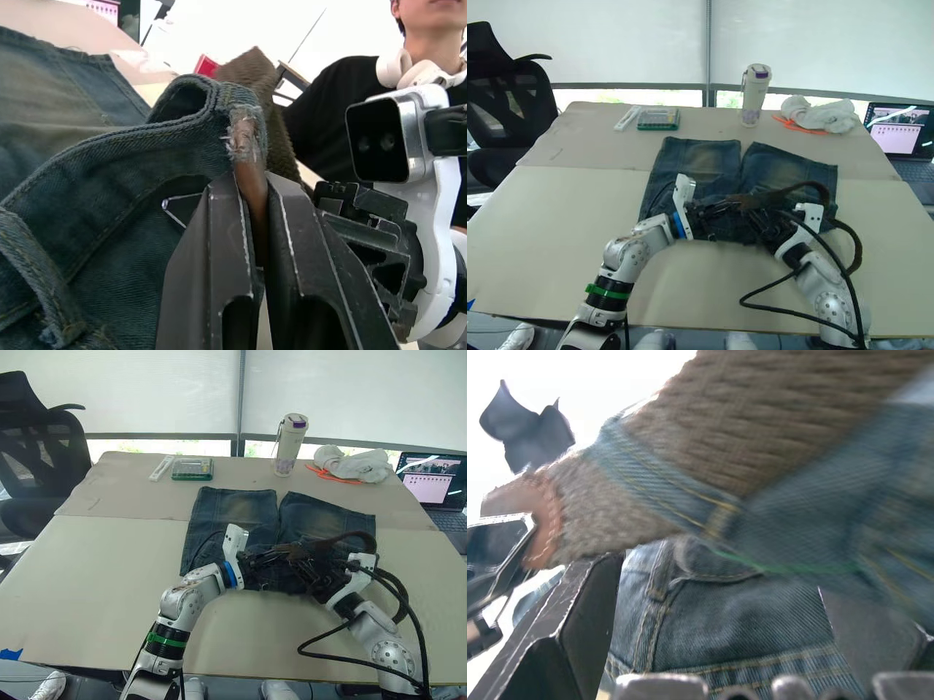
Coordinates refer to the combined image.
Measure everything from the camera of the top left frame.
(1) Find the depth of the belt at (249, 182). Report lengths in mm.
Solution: About 82 millimetres
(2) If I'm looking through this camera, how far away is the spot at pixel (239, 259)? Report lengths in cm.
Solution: About 6.5 centimetres
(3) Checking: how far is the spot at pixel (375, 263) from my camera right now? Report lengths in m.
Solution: About 0.149 metres
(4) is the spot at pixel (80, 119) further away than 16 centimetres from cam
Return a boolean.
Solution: True
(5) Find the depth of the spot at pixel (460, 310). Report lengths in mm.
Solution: About 178 millimetres
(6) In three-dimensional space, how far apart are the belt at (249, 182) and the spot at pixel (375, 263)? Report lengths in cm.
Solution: About 9.0 centimetres
